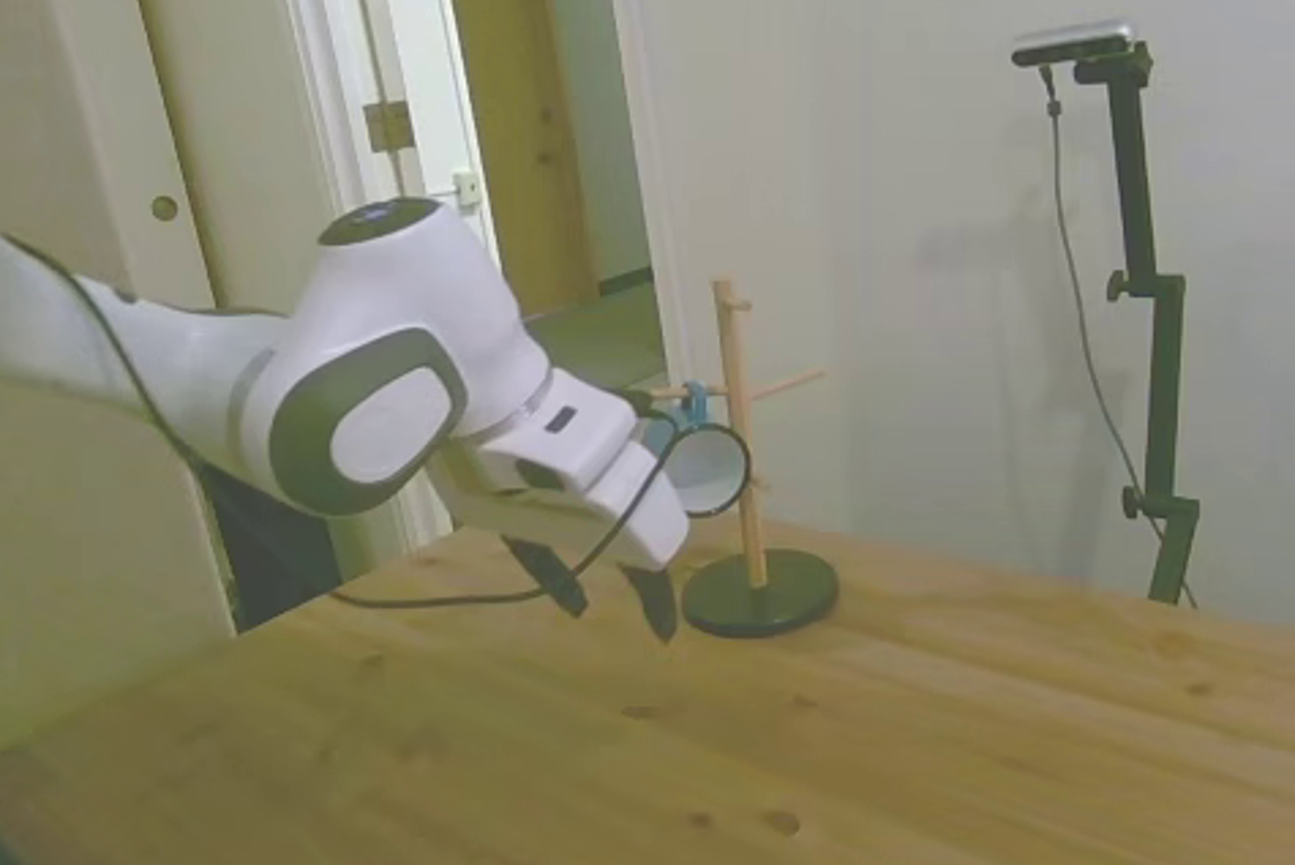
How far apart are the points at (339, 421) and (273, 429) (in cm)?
3.2
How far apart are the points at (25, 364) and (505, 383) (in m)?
0.238
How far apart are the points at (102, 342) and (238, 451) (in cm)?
9.1
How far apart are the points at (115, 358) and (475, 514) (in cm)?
25.7
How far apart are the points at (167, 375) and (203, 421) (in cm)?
3.5
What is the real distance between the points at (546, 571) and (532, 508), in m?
0.093
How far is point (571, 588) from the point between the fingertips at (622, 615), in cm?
4.5
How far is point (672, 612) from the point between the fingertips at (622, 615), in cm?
5.1
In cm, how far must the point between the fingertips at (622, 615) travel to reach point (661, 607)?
5.9
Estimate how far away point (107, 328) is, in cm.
56.3
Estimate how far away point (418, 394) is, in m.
0.565
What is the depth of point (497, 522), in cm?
73.8
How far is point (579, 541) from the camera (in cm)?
69.2
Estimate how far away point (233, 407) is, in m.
0.562
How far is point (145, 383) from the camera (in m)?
0.586
